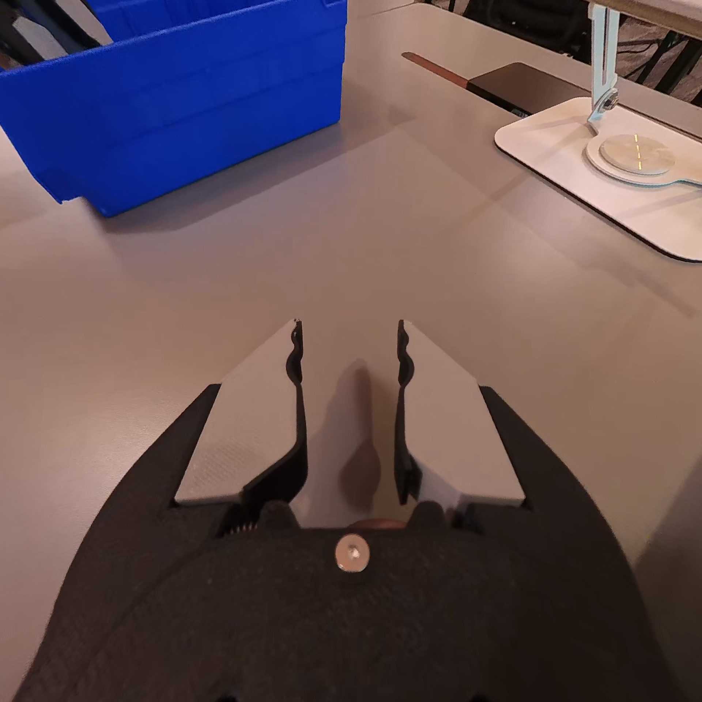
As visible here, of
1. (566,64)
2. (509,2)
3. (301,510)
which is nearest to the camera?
(301,510)

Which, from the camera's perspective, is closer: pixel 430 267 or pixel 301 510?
pixel 301 510

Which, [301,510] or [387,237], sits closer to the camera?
[301,510]

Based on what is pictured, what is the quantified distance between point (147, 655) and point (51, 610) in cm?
16.8

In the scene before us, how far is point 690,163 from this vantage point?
27.8cm

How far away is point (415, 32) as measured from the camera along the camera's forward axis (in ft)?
1.520

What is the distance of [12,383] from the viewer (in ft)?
0.628

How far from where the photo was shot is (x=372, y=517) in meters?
0.152

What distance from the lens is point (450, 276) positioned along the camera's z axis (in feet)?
0.747

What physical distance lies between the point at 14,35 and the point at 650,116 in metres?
0.594

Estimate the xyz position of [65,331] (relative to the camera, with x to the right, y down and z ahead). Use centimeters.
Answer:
(-20.3, -1.4, 21.0)

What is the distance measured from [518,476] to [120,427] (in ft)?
0.683

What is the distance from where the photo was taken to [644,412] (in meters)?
0.175

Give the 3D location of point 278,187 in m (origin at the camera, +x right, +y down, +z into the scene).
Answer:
(-0.070, -0.157, 0.284)

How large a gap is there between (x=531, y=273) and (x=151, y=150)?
325 millimetres

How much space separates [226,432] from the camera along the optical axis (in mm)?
76

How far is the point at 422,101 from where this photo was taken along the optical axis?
0.359 metres
